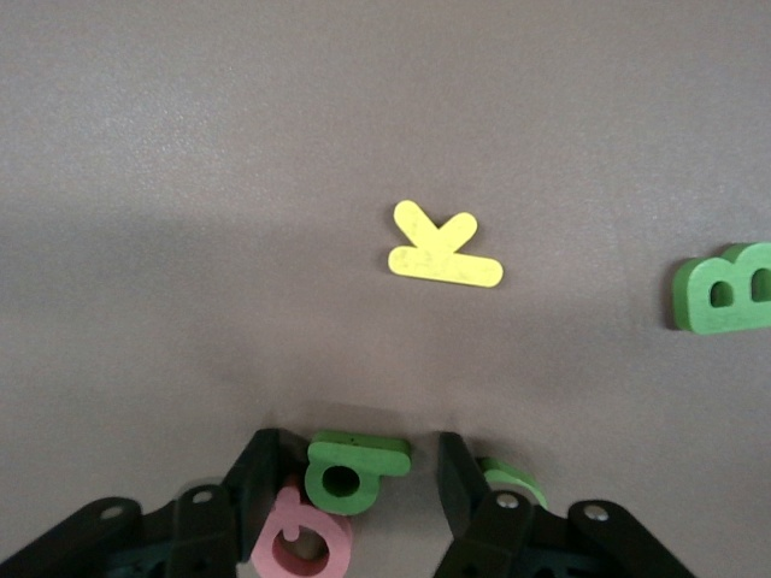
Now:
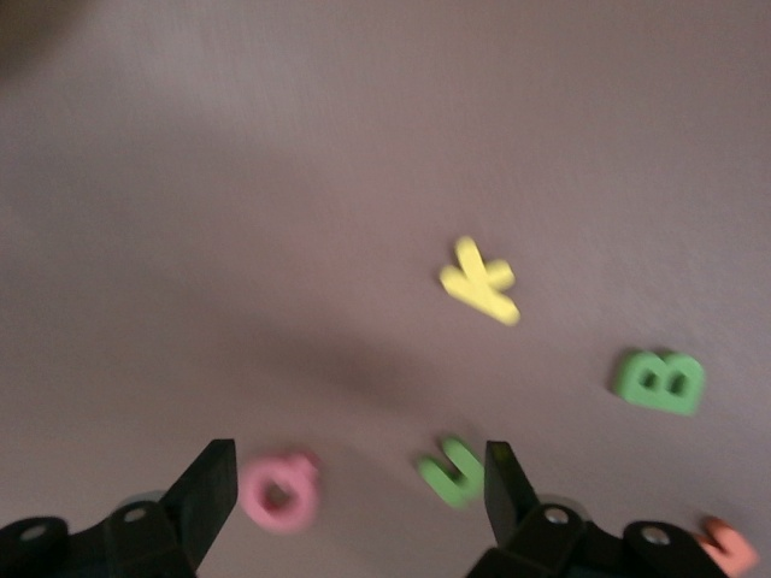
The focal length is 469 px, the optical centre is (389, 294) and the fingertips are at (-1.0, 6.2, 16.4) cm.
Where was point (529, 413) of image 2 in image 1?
[569, 393]
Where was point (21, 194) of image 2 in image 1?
out of view
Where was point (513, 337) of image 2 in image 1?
[507, 300]
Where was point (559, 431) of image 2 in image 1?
[620, 404]
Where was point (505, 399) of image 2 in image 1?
[529, 385]
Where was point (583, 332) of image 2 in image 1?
[602, 263]
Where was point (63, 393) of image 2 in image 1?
out of view
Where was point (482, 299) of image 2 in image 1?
[446, 266]
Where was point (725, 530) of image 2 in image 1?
out of view
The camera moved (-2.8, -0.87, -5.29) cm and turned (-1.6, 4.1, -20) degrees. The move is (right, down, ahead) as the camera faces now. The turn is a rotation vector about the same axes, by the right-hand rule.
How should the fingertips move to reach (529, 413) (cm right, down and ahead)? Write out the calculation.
In image 1: (569, 393)
Lens distortion: small
Without the rotation = (569, 393) rotated by (1.6, -4.1, 20) degrees = (490, 426)
Shift in x = 490 - 529 = -39 px
Pixels from centre = 490 - 389 = 101 px
Depth = (focal length * move right - pixels from centre * move ahead) / shift = (469 * (-2.8) - 101 * (-5.29)) / (-39) = (-1313.2 - (-534.29)) / (-39) = -778.91 / (-39) = 20.0 cm
Right of the camera = (x - centre x) * depth / focal length = (529 - 389) * 20.0 / 469 = 6.0 cm
Down from the camera = (y - centre y) * depth / focal length = (413 - 294) * 20.0 / 469 = 5.1 cm
From the fingertips = (right, down, depth) - fingertips = (6.0, 5.1, 20.0) - (-1.0, 6.2, 16.4) = (7.0, -1.1, 3.6) cm
Would closing now pinch that exact spot? no
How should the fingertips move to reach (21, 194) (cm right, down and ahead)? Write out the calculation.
In image 1: out of view, so can't triangulate
Estimated depth: about 19.9 cm
Right of the camera: about -15.8 cm
Down from the camera: about -4.3 cm
From the fingertips = (right, down, depth) - fingertips = (-15.8, -4.3, 19.9) - (-1.0, 6.2, 16.4) = (-14.8, -10.5, 3.5) cm
Would closing now pinch that exact spot? no
